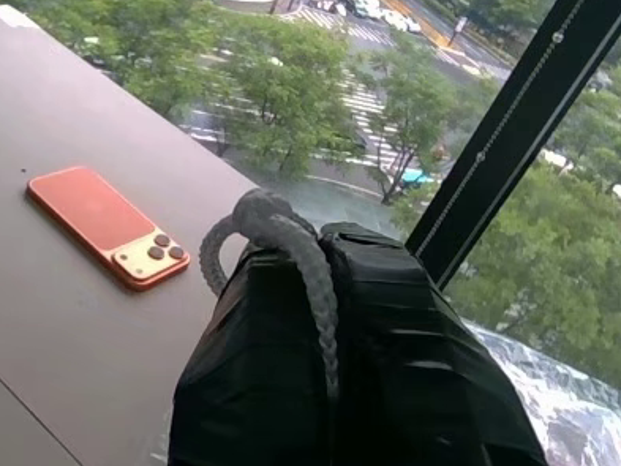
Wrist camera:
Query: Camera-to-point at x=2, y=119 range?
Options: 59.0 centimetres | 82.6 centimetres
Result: 59.0 centimetres
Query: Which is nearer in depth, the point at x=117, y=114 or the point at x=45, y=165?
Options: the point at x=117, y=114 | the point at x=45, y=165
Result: the point at x=45, y=165
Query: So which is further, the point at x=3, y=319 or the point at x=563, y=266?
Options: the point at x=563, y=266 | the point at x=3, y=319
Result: the point at x=563, y=266
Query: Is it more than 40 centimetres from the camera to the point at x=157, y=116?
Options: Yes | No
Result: Yes
